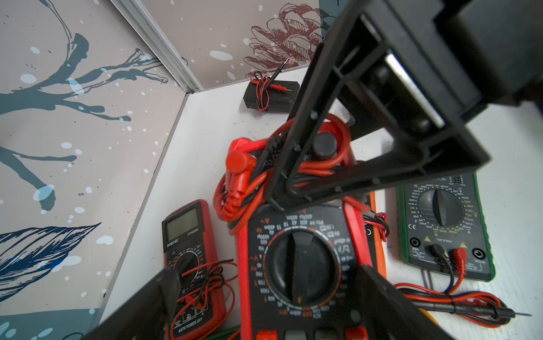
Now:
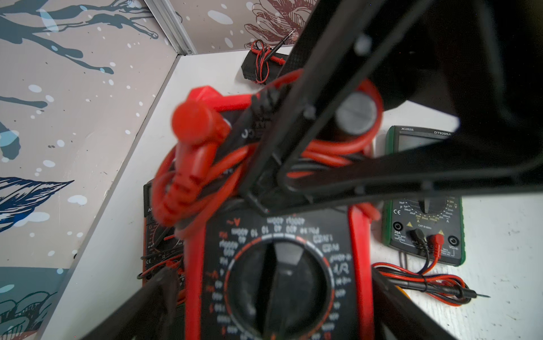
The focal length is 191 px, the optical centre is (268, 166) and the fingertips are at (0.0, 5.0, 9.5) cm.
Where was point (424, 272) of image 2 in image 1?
[451, 291]
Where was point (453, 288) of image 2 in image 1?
[486, 307]
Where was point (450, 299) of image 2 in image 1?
[486, 320]
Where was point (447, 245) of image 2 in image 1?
[472, 259]
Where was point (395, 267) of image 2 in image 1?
[417, 287]
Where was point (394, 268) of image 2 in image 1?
[416, 289]
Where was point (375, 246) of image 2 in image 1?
[395, 265]
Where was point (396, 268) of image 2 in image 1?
[419, 288]
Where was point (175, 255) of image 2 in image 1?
[193, 289]
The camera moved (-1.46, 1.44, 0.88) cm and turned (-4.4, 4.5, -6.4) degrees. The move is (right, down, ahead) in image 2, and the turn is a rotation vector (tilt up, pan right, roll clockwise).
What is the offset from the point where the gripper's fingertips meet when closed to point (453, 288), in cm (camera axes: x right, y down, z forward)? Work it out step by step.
Same point in image 1: (486, 307)
Lens distortion: small
Without the rotation = (486, 307) rotated by (4.4, -4.5, 6.4) degrees = (431, 296)
Disparity in x = 431 - 453 = -22 px
Pixels from centre = 431 - 268 = 163 px
Depth = (focal length * move right - pixels from centre * move ahead) / disparity = (191 * (-1.46) - 163 * 0.88) / (-22) = (-278.86 - 143.44) / (-22) = -422.3 / (-22) = 19.2 cm
Right of the camera: about 18.7 cm
Down from the camera: about 11.5 cm
Offset = (right, down, depth) - fingertips = (18.7, 11.5, 19.2) - (0.0, 5.0, 9.5) = (18.7, 6.5, 9.7) cm
If I closed now, would that point be between the fingertips? no
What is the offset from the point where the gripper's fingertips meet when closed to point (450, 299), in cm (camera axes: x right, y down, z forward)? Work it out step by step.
Same point in image 1: (486, 320)
Lens distortion: small
Without the rotation = (486, 320) rotated by (4.4, -4.5, 6.4) degrees = (429, 306)
Disparity in x = 429 - 450 = -21 px
Pixels from centre = 429 - 268 = 161 px
Depth = (focal length * move right - pixels from centre * move ahead) / disparity = (191 * (-1.46) - 161 * 0.88) / (-21) = (-278.86 - 141.68) / (-21) = -420.54 / (-21) = 20.0 cm
Right of the camera: about 19.2 cm
Down from the camera: about 13.1 cm
Offset = (right, down, depth) - fingertips = (19.2, 13.1, 20.0) - (0.0, 5.0, 9.5) = (19.2, 8.1, 10.5) cm
If I closed now, would that point be between the fingertips? no
